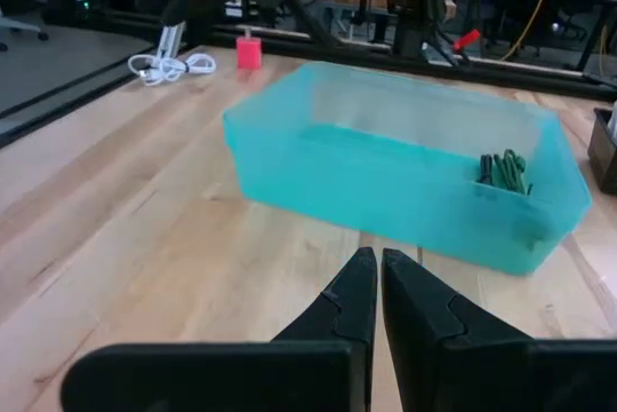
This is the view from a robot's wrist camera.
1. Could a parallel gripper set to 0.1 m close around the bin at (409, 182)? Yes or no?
No
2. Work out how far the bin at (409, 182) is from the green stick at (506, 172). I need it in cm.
15.3
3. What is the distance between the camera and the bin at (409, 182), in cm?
24.2
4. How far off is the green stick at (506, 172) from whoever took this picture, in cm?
34.9
